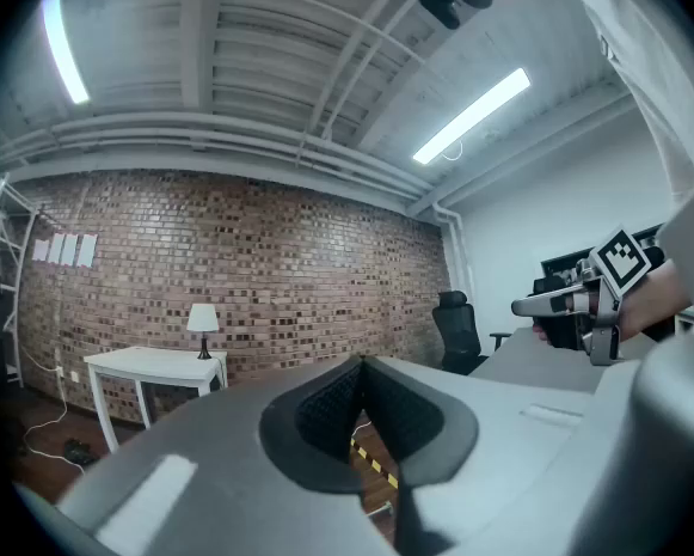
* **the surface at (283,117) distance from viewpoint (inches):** 56.1
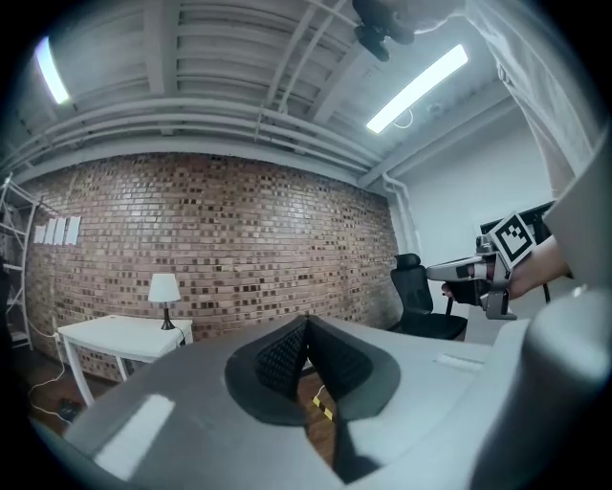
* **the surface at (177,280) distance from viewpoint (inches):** 36.0
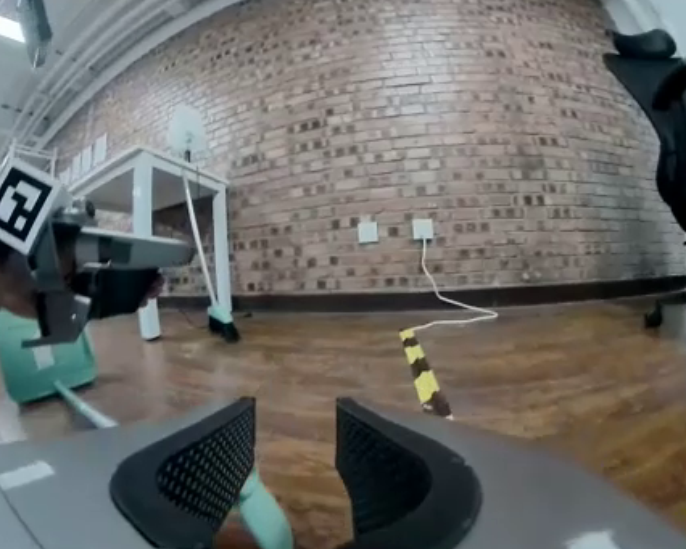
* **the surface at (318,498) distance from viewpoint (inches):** 7.8
